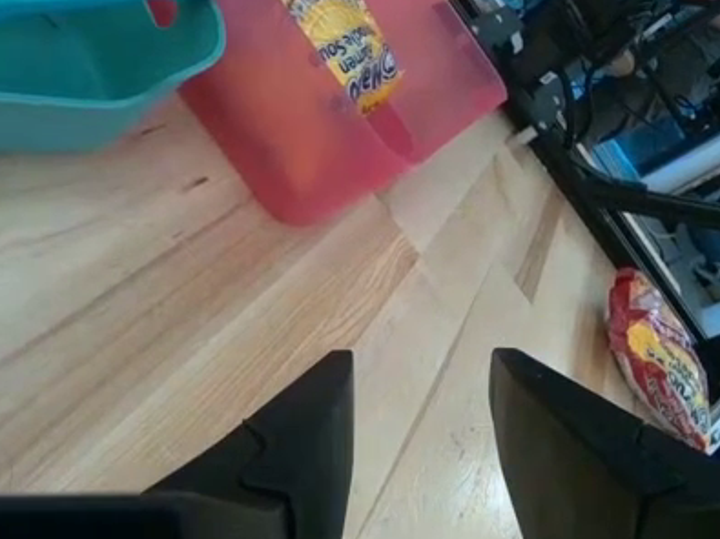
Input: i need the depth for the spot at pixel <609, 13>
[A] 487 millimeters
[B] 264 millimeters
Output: A
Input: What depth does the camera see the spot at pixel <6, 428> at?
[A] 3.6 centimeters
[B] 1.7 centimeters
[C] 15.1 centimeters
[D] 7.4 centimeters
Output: C
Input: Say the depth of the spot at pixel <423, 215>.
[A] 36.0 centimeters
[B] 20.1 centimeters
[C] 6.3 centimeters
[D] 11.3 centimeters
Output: A
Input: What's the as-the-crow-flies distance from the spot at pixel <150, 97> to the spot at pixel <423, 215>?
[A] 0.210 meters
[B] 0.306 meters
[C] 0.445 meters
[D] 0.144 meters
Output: A
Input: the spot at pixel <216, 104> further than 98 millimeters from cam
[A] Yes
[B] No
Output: A
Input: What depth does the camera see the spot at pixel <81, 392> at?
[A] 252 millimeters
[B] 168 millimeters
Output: B
